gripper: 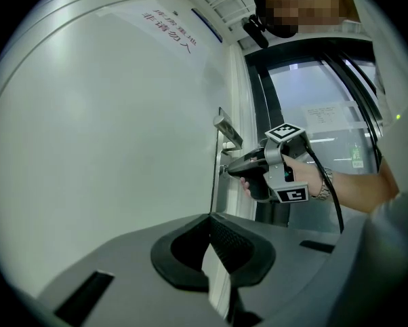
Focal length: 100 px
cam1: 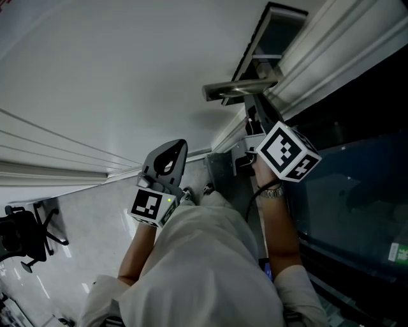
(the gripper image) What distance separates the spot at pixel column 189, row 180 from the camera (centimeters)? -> approx. 20.0 cm
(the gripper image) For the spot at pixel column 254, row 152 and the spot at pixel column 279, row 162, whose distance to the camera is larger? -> the spot at pixel column 254, row 152
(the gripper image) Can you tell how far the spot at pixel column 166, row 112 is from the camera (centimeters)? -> approx. 16.8 cm
